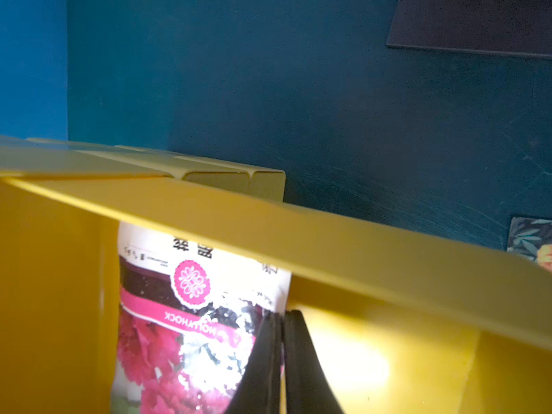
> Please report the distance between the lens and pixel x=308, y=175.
The camera is 0.249 m from pixel x=308, y=175.
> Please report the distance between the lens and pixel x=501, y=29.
The camera is 0.172 m from pixel x=501, y=29.
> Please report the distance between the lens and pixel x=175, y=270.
The camera is 0.109 m from pixel x=175, y=270.
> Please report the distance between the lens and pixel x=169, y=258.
The camera is 0.109 m from pixel x=169, y=258.
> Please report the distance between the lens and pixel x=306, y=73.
The camera is 0.239 m from pixel x=306, y=73.
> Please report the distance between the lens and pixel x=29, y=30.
The camera is 0.398 m from pixel x=29, y=30.
